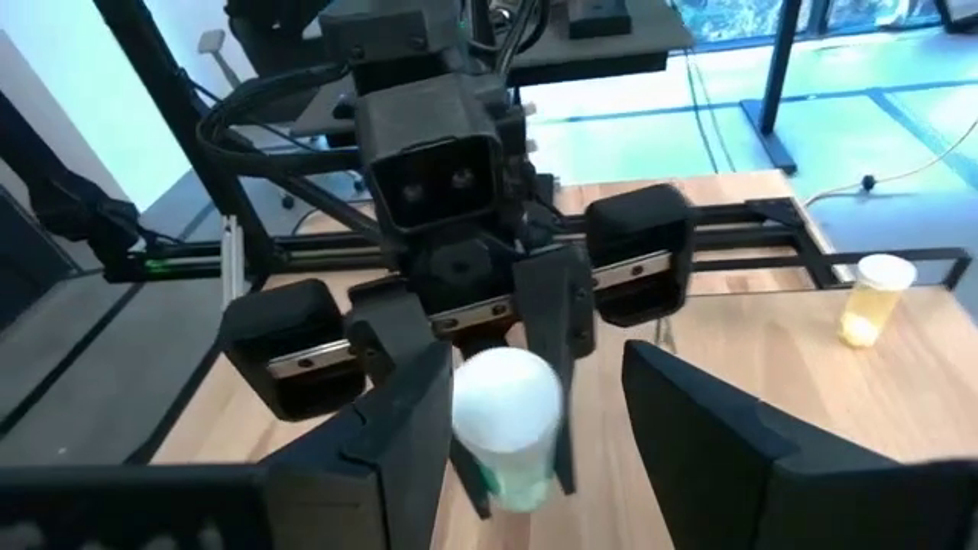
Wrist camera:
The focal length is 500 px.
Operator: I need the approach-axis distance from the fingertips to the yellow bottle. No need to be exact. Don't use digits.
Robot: eighteen centimetres
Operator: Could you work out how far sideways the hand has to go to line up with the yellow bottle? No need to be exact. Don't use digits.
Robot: right by twenty-two centimetres
